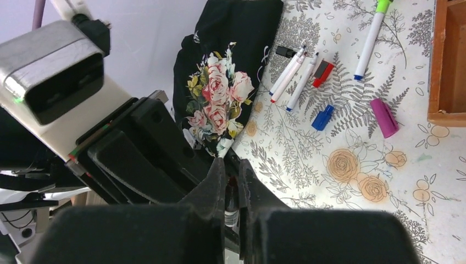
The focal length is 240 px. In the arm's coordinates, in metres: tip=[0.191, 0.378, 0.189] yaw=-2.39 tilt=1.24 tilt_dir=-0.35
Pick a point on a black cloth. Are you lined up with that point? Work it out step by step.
Black cloth: pixel (223, 52)
Going straight down, the gripper lands at: (370, 163)
Error right in the picture ≈ -0.232 m
Error up in the picture ≈ 0.207 m
Picture right, in the arm's axes = (cos(yaw), sin(yaw)) = (cos(-2.39), sin(-2.39)) = (-0.731, -0.683)
Picture up, in the arm's axes = (-sin(yaw), cos(yaw)) = (0.683, -0.731)
Move = error right · picture right + error up · picture up = -0.232 · (-0.731, -0.683) + 0.207 · (0.683, -0.731) = (0.311, 0.007) m
New position = tip + move = (0.191, 0.378) + (0.311, 0.007) = (0.502, 0.385) m
Distance to move = √(0.311² + 0.007²) = 0.311 m
Lined up (within 0.02 m)? 0.311 ≥ 0.02, so no
